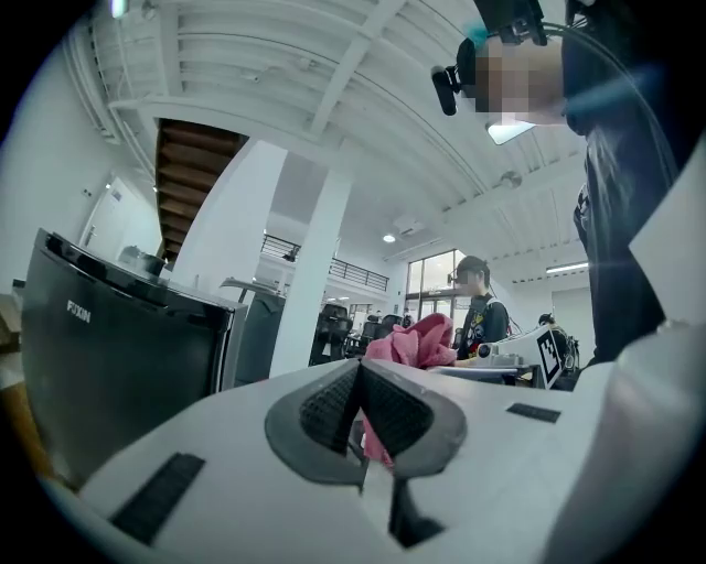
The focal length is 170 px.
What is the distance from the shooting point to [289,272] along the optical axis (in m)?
6.371

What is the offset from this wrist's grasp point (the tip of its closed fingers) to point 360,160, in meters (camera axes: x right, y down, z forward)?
(0.025, -1.231, 1.363)

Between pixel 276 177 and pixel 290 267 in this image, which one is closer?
pixel 276 177

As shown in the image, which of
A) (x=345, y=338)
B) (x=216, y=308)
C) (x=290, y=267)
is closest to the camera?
(x=216, y=308)

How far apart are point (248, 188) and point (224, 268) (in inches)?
39.60

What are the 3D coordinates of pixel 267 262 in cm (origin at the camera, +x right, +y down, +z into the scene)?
(-345.2, -55.6, 597.4)

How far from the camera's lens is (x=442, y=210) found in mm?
2099

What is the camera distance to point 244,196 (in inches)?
62.72

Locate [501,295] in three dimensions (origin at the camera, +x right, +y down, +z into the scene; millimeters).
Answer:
(4233, 552, 3969)

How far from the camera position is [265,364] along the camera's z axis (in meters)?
1.208

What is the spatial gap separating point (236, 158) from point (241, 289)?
1.196m

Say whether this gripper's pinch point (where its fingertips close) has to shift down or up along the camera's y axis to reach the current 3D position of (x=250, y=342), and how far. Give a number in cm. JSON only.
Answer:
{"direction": "down", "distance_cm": 49.1}

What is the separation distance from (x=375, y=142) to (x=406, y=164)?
0.420 metres

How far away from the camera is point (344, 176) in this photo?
4.423 feet

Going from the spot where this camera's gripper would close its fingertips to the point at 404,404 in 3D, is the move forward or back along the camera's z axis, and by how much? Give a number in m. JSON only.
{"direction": "back", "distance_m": 0.041}

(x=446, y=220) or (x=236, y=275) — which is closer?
(x=446, y=220)

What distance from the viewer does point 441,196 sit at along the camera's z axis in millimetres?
1900

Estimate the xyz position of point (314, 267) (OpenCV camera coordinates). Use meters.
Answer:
(-0.284, -0.068, 1.108)

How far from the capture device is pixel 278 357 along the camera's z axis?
90.6cm

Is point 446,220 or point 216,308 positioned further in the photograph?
point 446,220

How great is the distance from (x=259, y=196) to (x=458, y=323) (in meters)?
6.270

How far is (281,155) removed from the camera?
7.673 ft

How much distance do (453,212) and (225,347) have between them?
8.280 feet

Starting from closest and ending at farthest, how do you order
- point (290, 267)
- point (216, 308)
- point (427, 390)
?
point (427, 390)
point (216, 308)
point (290, 267)

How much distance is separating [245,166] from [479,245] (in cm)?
352.8

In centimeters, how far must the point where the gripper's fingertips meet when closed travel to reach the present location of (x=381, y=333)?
200.6

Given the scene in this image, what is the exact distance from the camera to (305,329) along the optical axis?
101.4 centimetres
